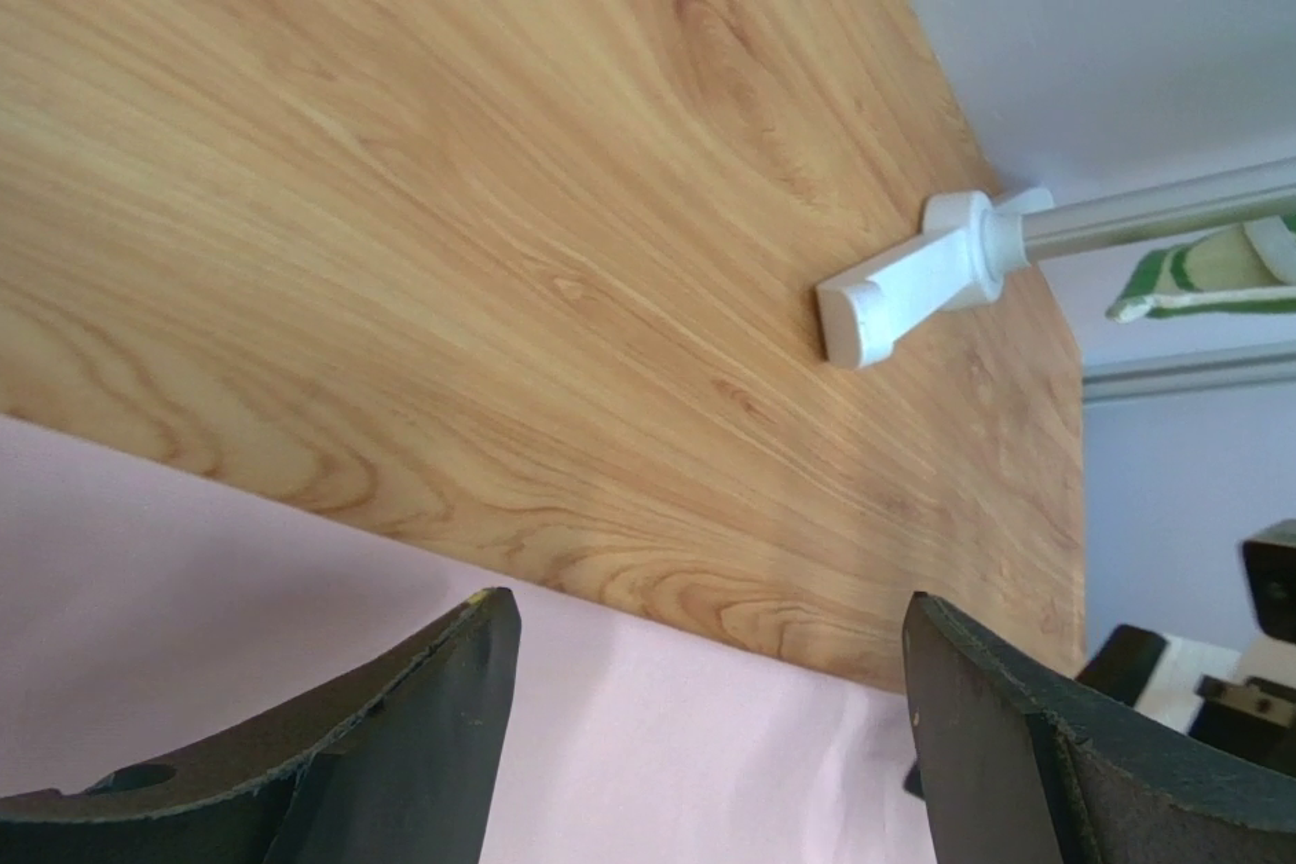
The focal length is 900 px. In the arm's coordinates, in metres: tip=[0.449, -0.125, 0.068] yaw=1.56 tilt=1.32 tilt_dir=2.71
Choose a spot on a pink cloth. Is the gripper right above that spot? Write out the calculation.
Pink cloth: at (85, 603)
Where the gripper would land: (460, 626)
Error right in the image ≈ -0.069 m
Error up in the image ≈ -0.002 m
Image right, in the arm's axes = (cos(yaw), sin(yaw)) = (cos(1.56), sin(1.56)) = (0.011, 1.000)
Image up, in the arm's axes = (-sin(yaw), cos(yaw)) = (-1.000, 0.011)
Move = error right × image right + error up × image up = -0.069 × (0.011, 1.000) + (-0.002) × (-1.000, 0.011) = (0.001, -0.069) m
Goal = tip + move = (0.449, -0.125) + (0.001, -0.069) = (0.450, -0.194) m
Distance to move = √(0.001² + (-0.069)²) = 0.069 m
Lined up (within 0.02 m)? 0.069 ≥ 0.02, so no
